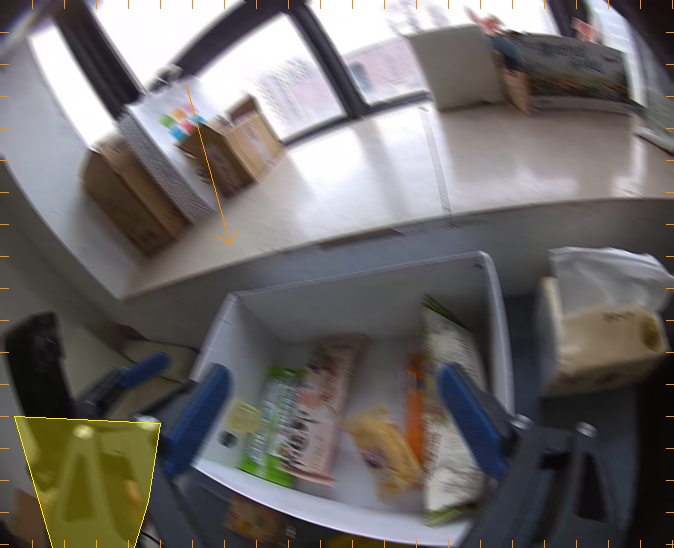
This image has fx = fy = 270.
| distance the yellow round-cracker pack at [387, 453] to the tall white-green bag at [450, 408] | 0.132 meters |
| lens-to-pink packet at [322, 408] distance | 0.259 meters |
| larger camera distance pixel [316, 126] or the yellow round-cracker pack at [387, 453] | pixel [316, 126] |
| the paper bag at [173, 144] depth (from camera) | 0.539 meters |
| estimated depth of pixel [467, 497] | 0.118 meters |
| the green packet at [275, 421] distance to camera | 0.278 meters |
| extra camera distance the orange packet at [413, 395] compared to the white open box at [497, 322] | 0.080 meters |
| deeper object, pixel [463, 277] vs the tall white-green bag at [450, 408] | pixel [463, 277] |
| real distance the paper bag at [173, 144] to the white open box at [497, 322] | 0.756 meters |
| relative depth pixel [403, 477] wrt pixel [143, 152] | -0.334 meters |
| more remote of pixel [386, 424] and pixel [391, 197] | pixel [391, 197] |
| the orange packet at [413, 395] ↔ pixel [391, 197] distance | 0.214 meters |
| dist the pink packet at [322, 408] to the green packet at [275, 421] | 0.070 meters |
